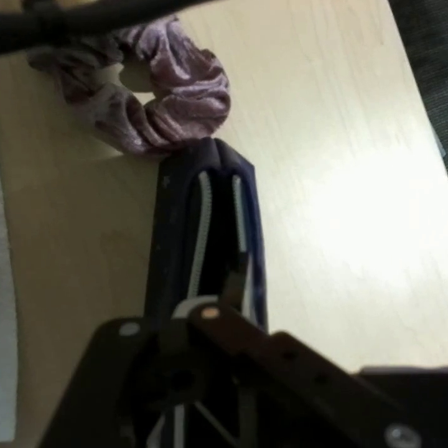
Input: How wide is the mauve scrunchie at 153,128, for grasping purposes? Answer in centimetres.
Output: About 8.8 cm across.
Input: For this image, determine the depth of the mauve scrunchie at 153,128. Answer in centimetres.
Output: Roughly 27.1 cm from the viewpoint.
